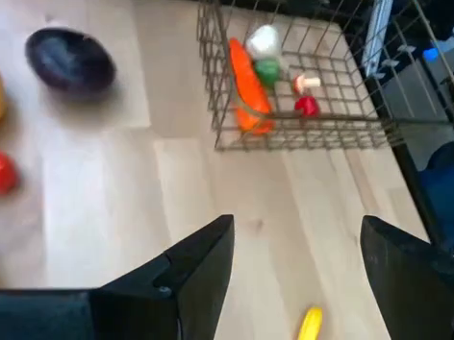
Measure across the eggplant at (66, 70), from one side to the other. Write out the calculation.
Real size ≈ 5.6 cm
Edges: (61, 92), (78, 31)
Size in pixels = √((78 - 61)² + (92 - 31)²) = 63 px
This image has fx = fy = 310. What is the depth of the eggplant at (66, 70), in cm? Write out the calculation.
Depth = focal length × real size / size in pixels = 310 × 5.6 / 63 = 27.6 cm
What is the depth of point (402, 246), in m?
0.079
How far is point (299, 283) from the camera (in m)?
0.321
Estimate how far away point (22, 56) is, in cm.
30.0
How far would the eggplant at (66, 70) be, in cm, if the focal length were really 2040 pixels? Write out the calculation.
Depth = focal length × real size / size in pixels = 2040 × 5.6 / 63 = 181.3 cm
